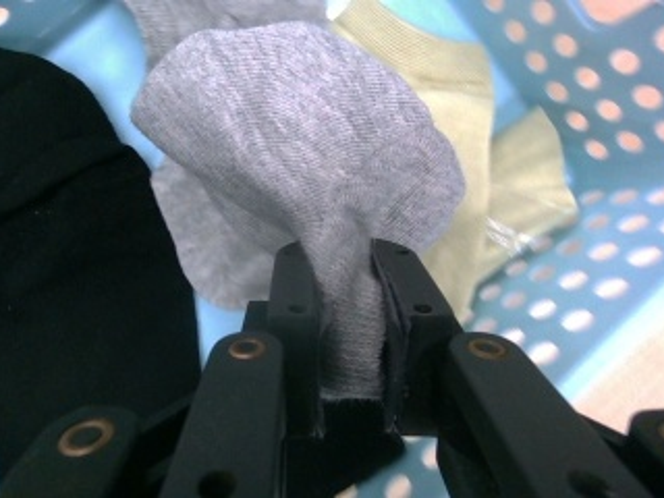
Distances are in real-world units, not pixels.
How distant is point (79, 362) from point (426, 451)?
0.128 metres

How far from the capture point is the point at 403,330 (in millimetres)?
81

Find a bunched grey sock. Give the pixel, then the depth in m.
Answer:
(306, 146), 0.100 m

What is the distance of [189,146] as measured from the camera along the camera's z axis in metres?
0.108

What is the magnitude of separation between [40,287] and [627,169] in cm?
23.0

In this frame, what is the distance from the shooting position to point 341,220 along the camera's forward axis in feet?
0.333

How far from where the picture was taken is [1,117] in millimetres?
150

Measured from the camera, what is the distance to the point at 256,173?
9.8 cm

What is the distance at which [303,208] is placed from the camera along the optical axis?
9.8 centimetres

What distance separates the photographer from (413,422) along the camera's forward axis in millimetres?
84

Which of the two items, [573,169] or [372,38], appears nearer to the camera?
[372,38]

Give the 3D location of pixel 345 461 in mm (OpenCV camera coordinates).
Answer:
(4, 73, 155)

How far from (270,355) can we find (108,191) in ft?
0.388

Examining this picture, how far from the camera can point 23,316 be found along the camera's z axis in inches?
6.13

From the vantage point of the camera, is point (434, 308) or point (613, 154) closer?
point (434, 308)

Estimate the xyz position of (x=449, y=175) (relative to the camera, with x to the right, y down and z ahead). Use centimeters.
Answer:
(3.4, -2.2, 13.5)

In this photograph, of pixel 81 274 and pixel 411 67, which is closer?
pixel 81 274

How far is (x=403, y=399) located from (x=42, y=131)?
0.501 ft

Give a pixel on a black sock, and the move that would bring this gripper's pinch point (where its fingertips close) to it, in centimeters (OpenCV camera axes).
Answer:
(15, 258), offset (-11.5, -0.3, 3.8)
